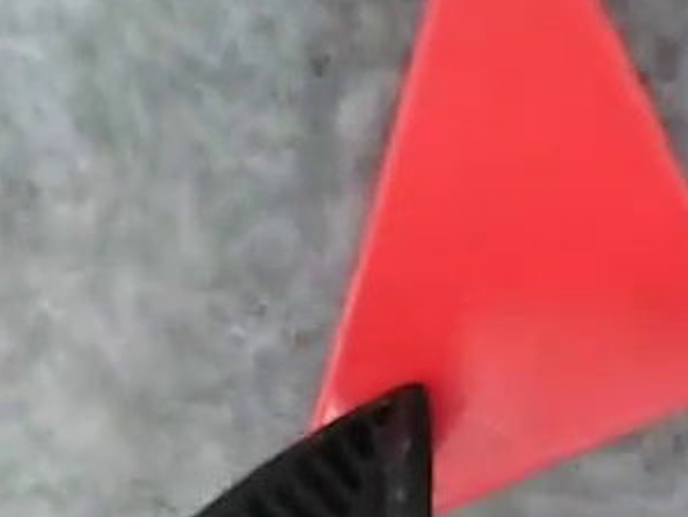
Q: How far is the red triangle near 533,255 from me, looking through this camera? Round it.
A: Roughly 4 inches.
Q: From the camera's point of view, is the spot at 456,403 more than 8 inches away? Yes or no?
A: No.
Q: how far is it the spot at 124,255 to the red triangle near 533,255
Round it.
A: Roughly 2 inches.
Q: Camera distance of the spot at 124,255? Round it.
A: Roughly 5 inches.
